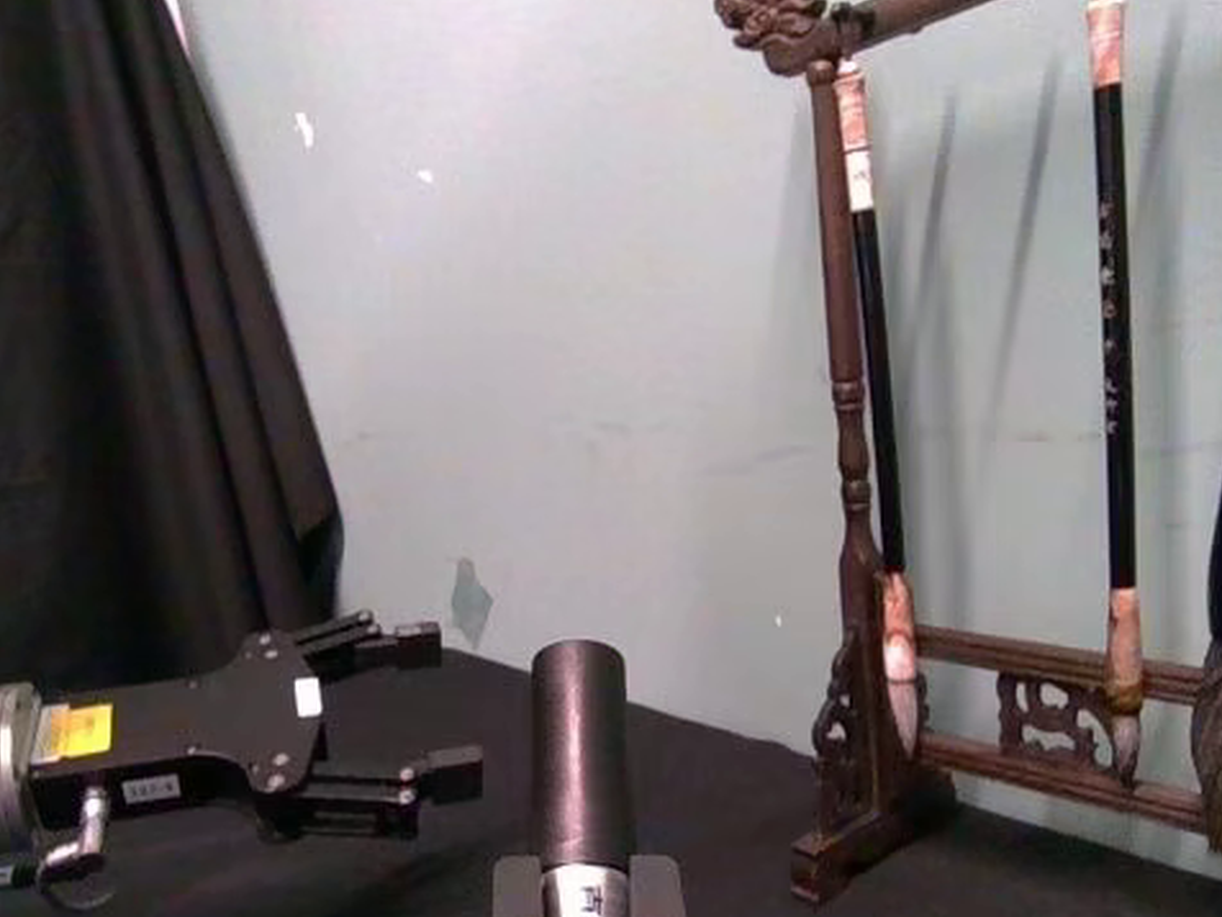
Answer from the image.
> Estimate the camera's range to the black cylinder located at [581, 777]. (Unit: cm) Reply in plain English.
From the viewpoint of this photo, the black cylinder located at [581, 777] is 16.4 cm away.
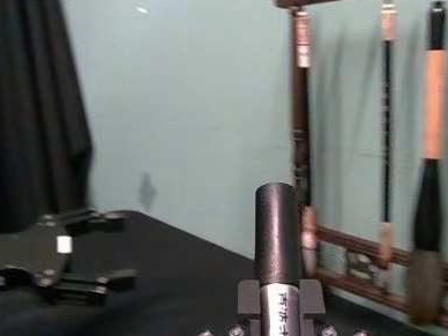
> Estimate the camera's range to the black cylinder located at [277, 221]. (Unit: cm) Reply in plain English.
From the viewpoint of this photo, the black cylinder located at [277, 221] is 17.1 cm away.
